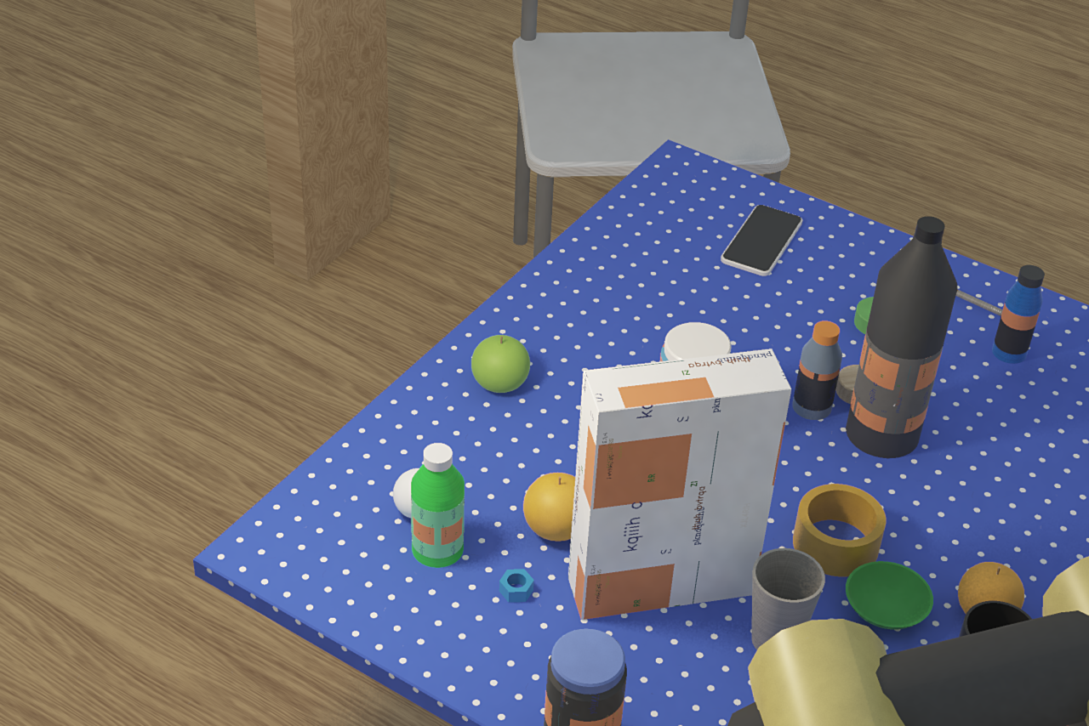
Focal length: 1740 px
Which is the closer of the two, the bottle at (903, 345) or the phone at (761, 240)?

The bottle.

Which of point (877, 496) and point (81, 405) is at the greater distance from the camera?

Point (81, 405).

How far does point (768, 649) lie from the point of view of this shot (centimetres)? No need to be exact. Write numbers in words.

One hundred thirty-five centimetres.

